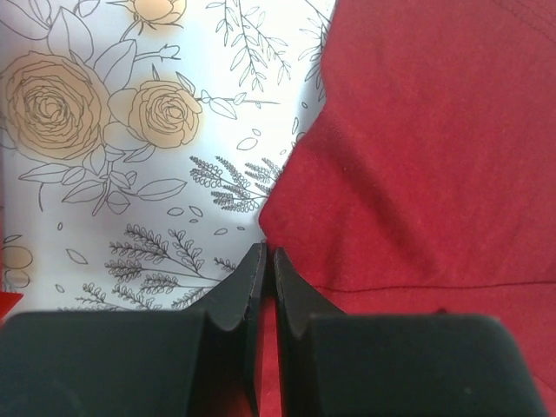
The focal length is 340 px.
depth of the surface at (353, 155)
(Unit: inches) Roughly is fine. Leave out the unit.
6
Can you tell how far the surface at (439, 76) is from the camera? (Unit: inches) Roughly is fine. Leave out the unit.
6
The surface at (319, 86) is how far from the camera? (Unit: inches) Roughly is fine. Leave out the unit.
5
How far off is the surface at (455, 205) from whoever took this picture? (Unit: inches) Roughly is fine. Leave out the unit.
6
Determine whether the surface at (23, 23) is positioned at a distance of less than 3 inches from the camera. Write 1 for yes and 0 for no.
0
Looking at this photo, what's the depth of the surface at (100, 231)? (Unit: inches) Roughly is fine. Leave out the unit.
6
What's the depth to the surface at (398, 122)? (Unit: inches) Roughly is fine. Leave out the unit.
6
